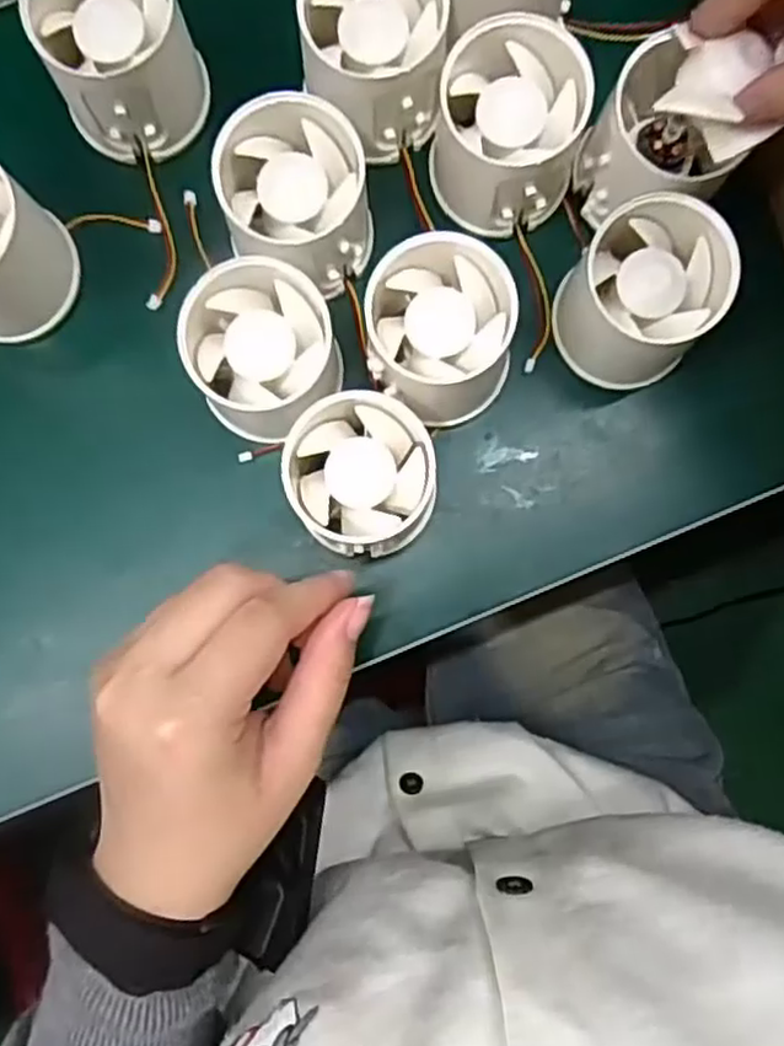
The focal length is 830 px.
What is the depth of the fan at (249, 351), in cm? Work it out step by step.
Edge pixels: (259, 257), (259, 445)
Physical size ≈ 6.9 cm
Size in pixels = 445 - 257 = 188 px
Depth = focal length * physical size / size in pixels = 830 * 6.9 / 188 = 30.5 cm
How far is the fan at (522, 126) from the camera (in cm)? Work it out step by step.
Edge pixels: (508, 12), (508, 240)
Physical size ≈ 8.3 cm
Size in pixels = 240 - 12 = 228 px
Depth = focal length * physical size / size in pixels = 830 * 8.3 / 228 = 30.2 cm
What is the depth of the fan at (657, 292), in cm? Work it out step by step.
Edge pixels: (719, 214), (568, 368)
Physical size ≈ 7.9 cm
Size in pixels = sqrt((719 - 568)^2 + (368 - 214)^2) = 216 px
Depth = focal length * physical size / size in pixels = 830 * 7.9 / 216 = 30.4 cm
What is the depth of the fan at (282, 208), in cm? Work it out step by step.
Edge pixels: (325, 101), (325, 298)
Physical size ≈ 7.3 cm
Size in pixels = 298 - 101 = 197 px
Depth = focal length * physical size / size in pixels = 830 * 7.3 / 197 = 30.8 cm
